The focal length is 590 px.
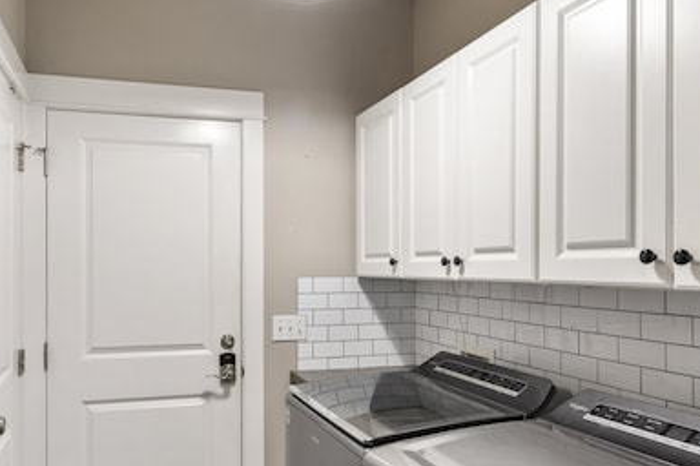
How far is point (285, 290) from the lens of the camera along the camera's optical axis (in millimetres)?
2636

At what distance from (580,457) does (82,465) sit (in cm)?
188

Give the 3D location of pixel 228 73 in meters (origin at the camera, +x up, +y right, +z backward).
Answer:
(0.69, -0.54, -2.61)

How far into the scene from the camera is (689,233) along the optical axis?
3.93 ft

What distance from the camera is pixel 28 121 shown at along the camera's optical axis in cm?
225

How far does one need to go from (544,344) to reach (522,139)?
2.53 ft

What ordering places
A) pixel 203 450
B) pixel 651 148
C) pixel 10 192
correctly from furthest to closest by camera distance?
pixel 203 450, pixel 10 192, pixel 651 148

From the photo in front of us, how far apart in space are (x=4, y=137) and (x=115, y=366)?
98 cm

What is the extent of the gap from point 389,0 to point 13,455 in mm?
2556

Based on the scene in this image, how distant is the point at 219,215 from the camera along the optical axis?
8.28 ft

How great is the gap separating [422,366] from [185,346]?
1.01 metres

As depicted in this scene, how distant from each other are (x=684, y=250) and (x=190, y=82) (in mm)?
1999

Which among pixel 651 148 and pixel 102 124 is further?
pixel 102 124

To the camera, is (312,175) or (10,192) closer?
(10,192)

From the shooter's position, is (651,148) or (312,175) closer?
(651,148)

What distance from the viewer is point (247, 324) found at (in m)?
2.52

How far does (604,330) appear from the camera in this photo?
1.84m

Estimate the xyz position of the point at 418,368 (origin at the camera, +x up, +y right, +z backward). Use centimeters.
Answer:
(-57, 28, -247)

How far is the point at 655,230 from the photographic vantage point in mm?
1272

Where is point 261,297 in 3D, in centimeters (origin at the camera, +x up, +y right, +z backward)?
(-29, -39, -255)

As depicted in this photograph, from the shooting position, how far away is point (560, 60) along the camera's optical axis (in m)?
1.57

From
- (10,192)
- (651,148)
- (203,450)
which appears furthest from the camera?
(203,450)

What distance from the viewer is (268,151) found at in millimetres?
2663
